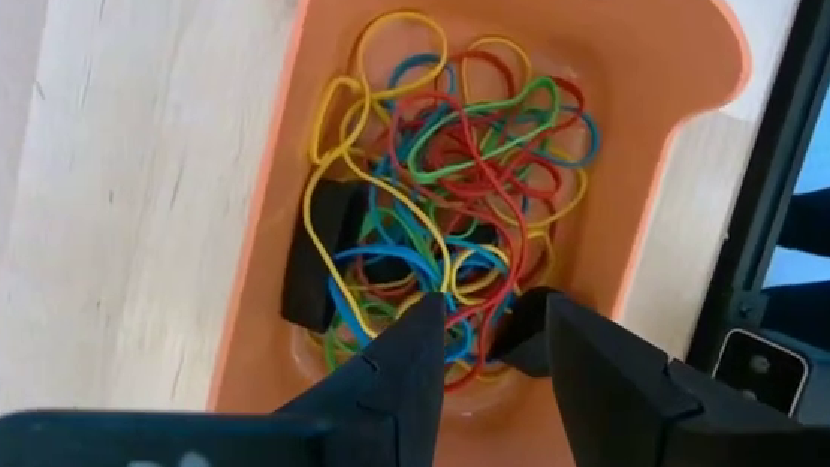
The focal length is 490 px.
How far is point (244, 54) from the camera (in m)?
0.200
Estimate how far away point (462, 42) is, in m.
0.210
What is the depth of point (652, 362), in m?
0.071
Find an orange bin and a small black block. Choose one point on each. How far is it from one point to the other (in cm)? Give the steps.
Orange bin: at (646, 41), depth ≈ 17.9 cm
Small black block: at (519, 348), depth ≈ 20.5 cm
Difference across the image ≈ 12.8 cm
Depth difference = 20.5 − 17.9 = 2.6 cm
Total distance = √(difference across the image² + depth difference²) = √(12.8² + 2.6²) = 13.1 cm
